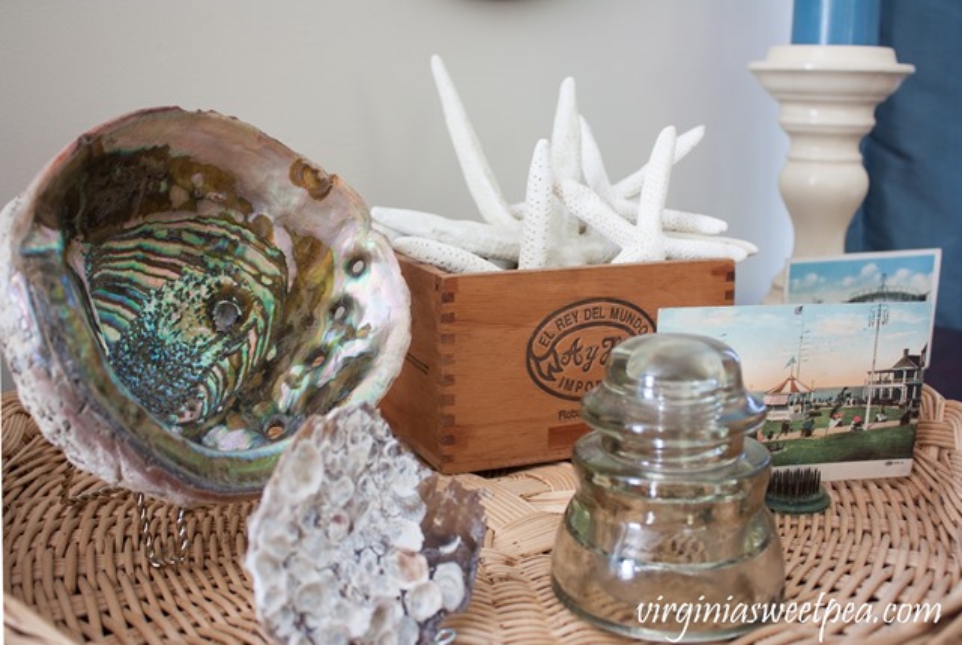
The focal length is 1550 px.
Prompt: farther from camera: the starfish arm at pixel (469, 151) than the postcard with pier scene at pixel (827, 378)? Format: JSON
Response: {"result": true}

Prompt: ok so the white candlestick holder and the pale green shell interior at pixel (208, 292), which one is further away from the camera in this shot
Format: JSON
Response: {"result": "white candlestick holder"}

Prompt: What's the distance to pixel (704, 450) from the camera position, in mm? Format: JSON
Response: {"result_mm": 605}

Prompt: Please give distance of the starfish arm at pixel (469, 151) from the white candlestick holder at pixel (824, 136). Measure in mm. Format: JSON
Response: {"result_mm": 237}

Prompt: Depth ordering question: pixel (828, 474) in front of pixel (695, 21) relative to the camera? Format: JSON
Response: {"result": true}

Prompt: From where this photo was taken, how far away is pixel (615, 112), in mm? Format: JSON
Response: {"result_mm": 1028}

